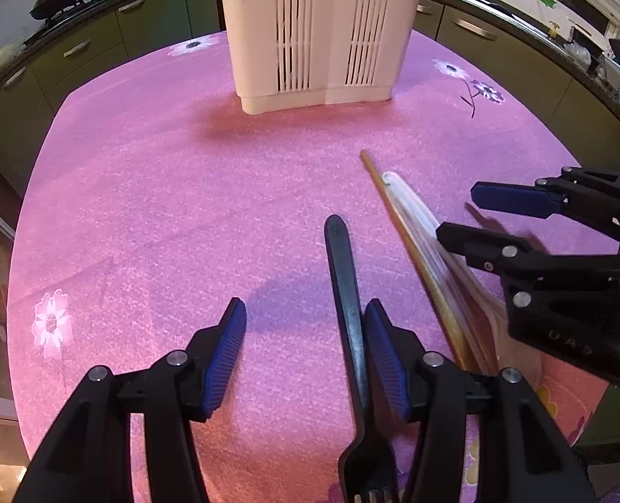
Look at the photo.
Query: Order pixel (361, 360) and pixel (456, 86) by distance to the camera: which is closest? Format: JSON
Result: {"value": "pixel (361, 360)"}
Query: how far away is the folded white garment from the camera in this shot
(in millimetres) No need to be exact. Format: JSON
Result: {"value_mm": null}
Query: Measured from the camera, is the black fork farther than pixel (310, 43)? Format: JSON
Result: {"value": false}
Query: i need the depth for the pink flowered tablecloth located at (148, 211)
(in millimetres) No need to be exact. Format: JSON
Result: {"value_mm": 152}
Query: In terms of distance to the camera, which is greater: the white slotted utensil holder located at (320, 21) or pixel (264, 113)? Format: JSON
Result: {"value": "pixel (264, 113)"}
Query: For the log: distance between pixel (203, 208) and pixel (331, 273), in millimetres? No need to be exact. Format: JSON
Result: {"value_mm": 83}
